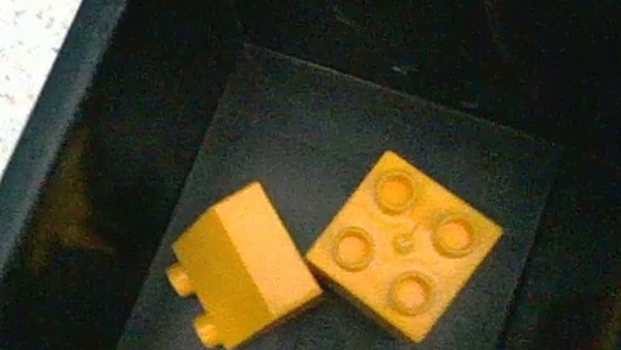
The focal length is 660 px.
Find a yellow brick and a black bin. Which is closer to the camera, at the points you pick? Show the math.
Yellow brick: pixel (400, 249), depth ≈ 14.6 cm
Black bin: pixel (292, 17), depth ≈ 17.4 cm
Compare the depths: 14.6 < 17.4
Closer: yellow brick
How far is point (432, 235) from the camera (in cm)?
14.5
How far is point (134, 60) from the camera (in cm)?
13.8
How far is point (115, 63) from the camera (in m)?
0.13
